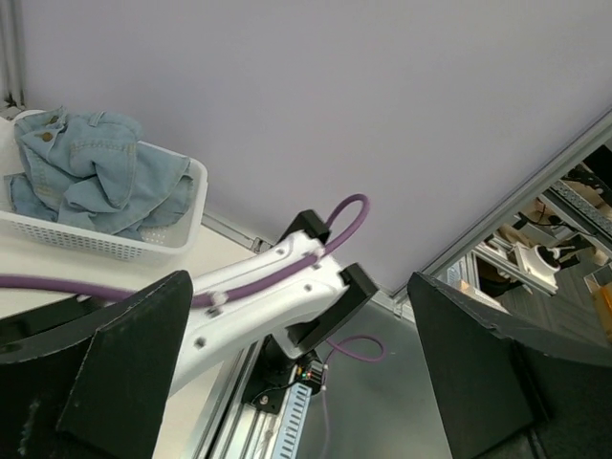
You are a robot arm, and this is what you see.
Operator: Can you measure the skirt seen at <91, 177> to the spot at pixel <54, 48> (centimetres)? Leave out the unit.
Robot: 34.9
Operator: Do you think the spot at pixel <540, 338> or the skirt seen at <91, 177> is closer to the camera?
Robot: spot at pixel <540, 338>
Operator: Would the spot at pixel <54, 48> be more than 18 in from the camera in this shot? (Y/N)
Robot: Y
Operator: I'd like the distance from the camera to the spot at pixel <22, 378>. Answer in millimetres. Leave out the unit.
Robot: 60
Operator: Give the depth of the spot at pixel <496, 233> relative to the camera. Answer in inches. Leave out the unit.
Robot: 51.1
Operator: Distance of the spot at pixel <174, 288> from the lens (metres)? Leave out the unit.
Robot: 0.127
